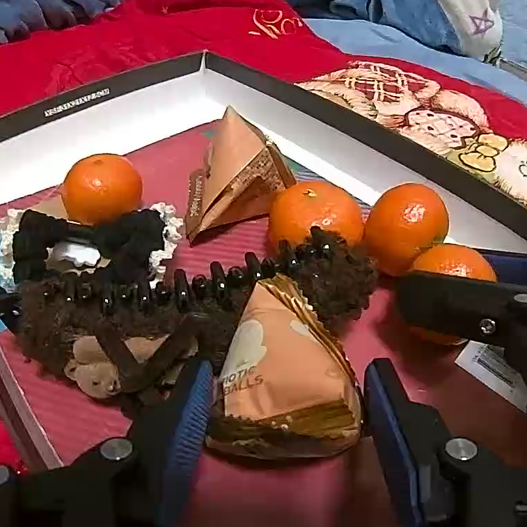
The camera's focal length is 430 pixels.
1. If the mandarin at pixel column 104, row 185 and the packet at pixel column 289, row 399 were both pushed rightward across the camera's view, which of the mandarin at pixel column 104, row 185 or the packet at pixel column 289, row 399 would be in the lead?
the packet
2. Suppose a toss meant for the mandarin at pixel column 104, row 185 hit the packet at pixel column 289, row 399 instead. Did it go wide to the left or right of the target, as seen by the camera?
right
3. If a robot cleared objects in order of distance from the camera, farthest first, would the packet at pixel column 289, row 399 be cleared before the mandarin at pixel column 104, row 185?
no
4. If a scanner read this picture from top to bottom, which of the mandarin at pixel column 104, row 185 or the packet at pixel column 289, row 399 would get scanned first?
the mandarin
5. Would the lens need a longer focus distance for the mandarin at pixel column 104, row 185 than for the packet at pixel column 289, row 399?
yes
